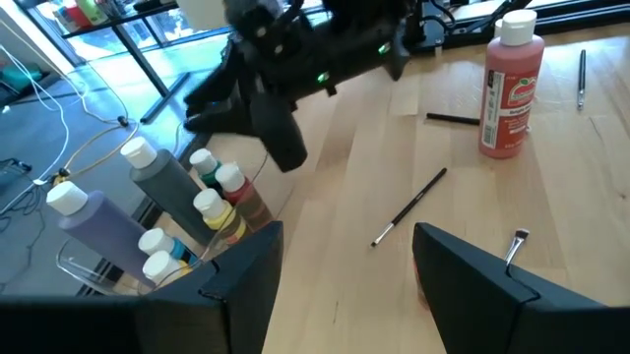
Does the white cap at (66, 198) sit sideways between the red paint bottle at (241, 195) and the image's right edge?
no
Would telling the robot to swing its gripper rightward in the camera frame send it away from it or toward it, with respect to the red paint bottle at (241, 195)?
away from it
Suppose a grasp at the current spot misses the white cap at (66, 198). Seen from the camera, which side of the empty grasp is the white cap at (66, 198) on, left or right?
left
